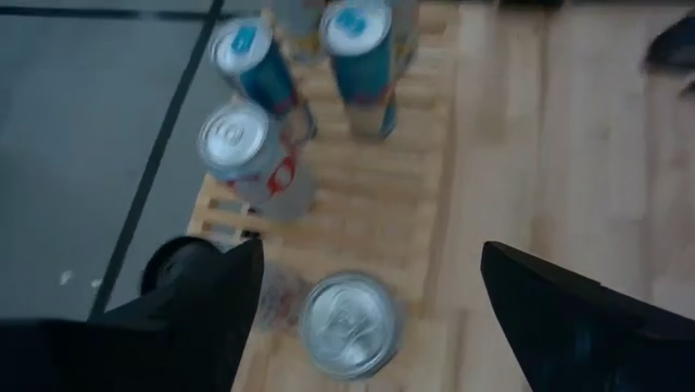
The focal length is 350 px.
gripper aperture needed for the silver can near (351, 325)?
Just about 5.6 centimetres.

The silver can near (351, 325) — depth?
Roughly 19.8 centimetres from the viewpoint.

